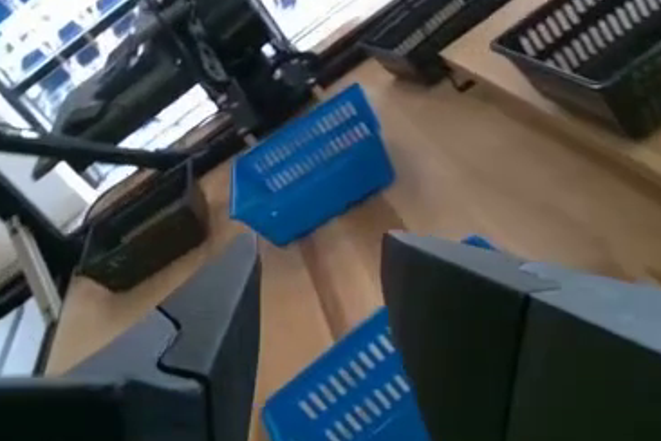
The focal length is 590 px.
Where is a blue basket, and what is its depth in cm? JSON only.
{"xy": [336, 165], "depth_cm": 49.5}
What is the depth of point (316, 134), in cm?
59.1
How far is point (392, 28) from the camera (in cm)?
74.6
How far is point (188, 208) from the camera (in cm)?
62.1
